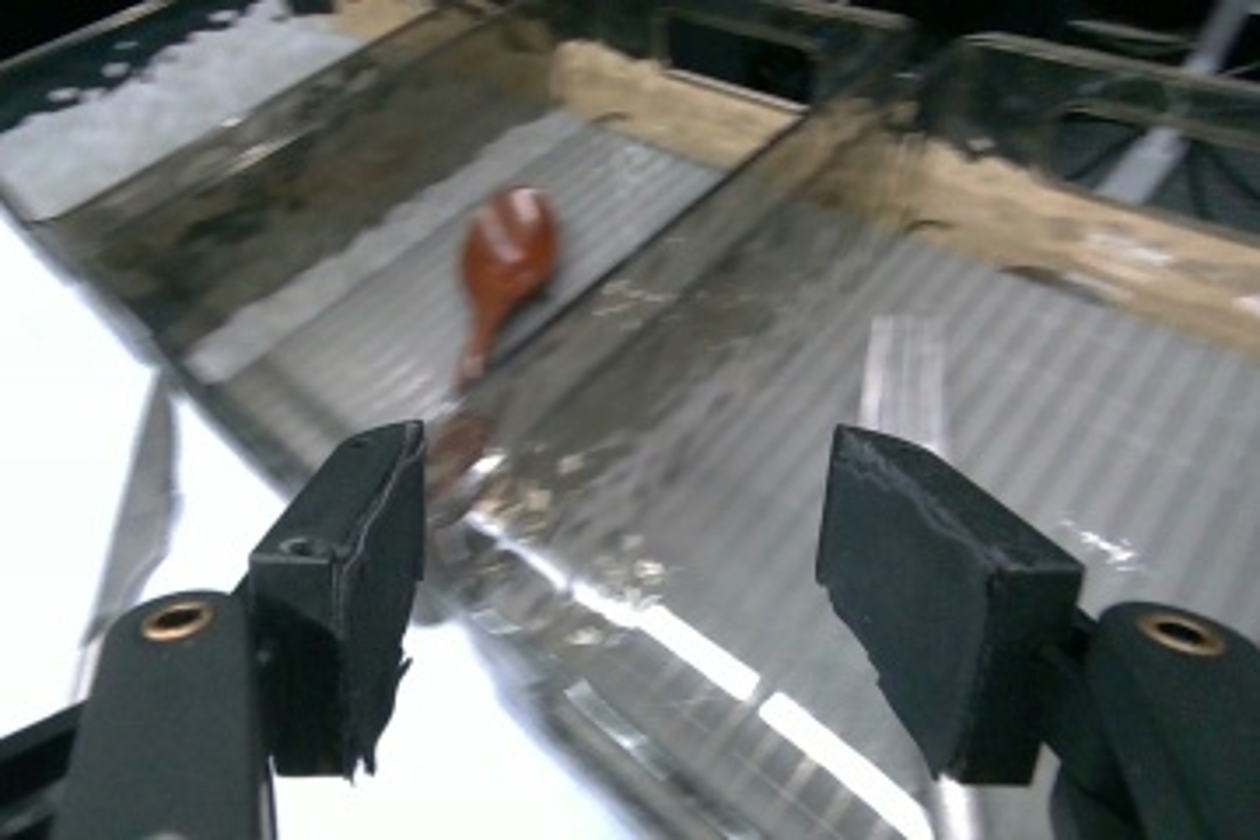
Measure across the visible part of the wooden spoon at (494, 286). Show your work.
True size ≈ 2.9 cm
Endpoints: (466, 286), (539, 288)
Size in the image = √((539 - 466)² + (288 - 286)²) = 73 px
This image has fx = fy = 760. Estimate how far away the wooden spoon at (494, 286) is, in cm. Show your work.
Depth = focal length × true size / size in the image = 760 × 2.9 / 73 = 30.2 cm
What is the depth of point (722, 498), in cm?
23.9
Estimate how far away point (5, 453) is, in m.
0.303
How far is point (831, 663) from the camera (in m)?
0.203
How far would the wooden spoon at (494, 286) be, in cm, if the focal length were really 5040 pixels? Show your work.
Depth = focal length × true size / size in the image = 5040 × 2.9 / 73 = 200.2 cm
